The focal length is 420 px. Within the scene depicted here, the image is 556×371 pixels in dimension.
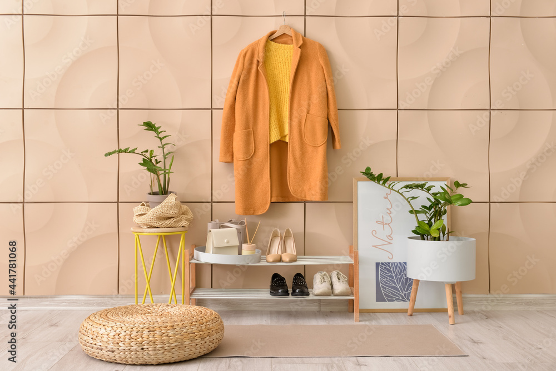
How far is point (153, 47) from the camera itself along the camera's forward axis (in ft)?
8.64

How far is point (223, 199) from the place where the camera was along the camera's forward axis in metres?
2.66

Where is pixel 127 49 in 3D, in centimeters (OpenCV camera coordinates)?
(-94, -85, 263)

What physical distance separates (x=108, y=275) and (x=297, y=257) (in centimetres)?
119

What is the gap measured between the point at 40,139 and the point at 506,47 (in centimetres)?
297

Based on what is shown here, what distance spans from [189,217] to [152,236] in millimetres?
374

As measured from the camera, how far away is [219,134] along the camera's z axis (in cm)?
266

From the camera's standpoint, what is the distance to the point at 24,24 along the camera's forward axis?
103 inches

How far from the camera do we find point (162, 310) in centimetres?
197

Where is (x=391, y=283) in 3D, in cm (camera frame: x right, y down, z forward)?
(70, 60, 260)

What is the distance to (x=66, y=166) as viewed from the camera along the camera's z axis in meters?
2.63

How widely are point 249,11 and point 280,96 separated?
0.56 meters

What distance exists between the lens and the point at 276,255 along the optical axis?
7.97ft

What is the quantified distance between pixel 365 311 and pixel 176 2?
2.24 meters

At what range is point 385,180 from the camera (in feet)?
8.07

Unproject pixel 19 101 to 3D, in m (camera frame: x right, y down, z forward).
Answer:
(-1.61, -0.52, 2.63)

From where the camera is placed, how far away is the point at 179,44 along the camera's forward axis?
263 centimetres

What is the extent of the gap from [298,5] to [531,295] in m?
2.34
